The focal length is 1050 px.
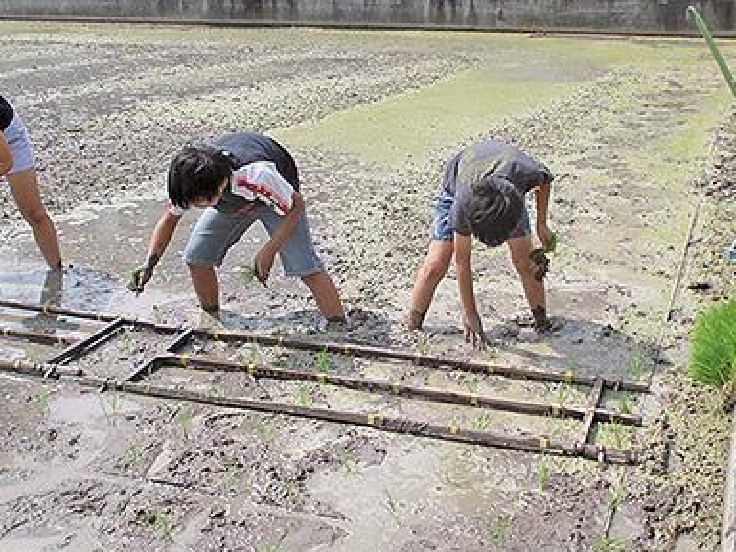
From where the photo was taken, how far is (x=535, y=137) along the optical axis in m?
10.3

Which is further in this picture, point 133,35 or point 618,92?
point 133,35

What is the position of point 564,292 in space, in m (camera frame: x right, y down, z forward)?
(1.09, 0.09, 5.85)

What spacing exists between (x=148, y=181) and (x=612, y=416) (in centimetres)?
544

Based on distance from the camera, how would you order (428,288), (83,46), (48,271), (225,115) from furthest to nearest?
(83,46)
(225,115)
(48,271)
(428,288)

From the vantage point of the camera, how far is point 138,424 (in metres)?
4.34

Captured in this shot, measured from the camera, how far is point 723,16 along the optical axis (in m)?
19.4

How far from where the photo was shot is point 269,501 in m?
3.74

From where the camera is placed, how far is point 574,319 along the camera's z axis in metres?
5.44

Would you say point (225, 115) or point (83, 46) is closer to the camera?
point (225, 115)

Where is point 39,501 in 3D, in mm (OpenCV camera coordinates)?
(-1183, 810, 3741)

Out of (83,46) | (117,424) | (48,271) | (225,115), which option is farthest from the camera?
(83,46)

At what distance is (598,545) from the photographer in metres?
3.43

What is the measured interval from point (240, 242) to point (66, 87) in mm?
8388

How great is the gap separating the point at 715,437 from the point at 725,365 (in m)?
0.28

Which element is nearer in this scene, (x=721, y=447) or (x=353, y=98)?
(x=721, y=447)

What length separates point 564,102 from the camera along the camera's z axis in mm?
12433

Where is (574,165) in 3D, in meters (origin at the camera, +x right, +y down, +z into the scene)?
(1.76, -0.94, 9.00)

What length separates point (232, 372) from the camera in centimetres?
484

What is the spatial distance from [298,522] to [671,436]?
153 centimetres

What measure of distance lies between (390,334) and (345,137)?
18.0 feet

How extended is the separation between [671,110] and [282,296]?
24.0 ft

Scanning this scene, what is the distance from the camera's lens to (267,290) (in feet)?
19.8
